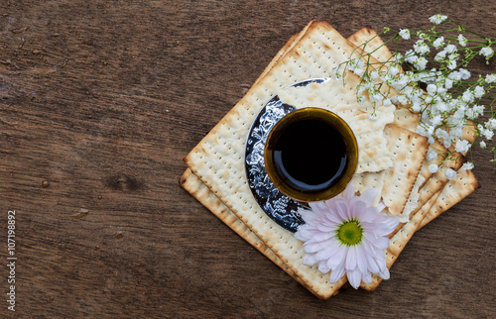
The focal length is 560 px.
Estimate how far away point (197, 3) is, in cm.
53.3
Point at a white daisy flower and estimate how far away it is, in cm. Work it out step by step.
Location: (347, 237)
Edges: (300, 210), (388, 270)
Span in pixels = √((388 - 300)² + (270 - 210)²) = 107 px
True span ≈ 9.1 cm
Distance = focal length · true span / span in pixels = 560 · 9.1 / 107 = 47.6 cm
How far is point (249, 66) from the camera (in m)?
0.532
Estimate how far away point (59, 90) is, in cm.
53.7
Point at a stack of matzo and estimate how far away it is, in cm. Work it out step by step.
Location: (374, 140)
Edges: (198, 146), (472, 175)
Span in pixels = √((472 - 198)² + (175 - 146)²) = 276 px
True span ≈ 25.1 cm
Distance = focal length · true span / span in pixels = 560 · 25.1 / 276 = 50.9 cm
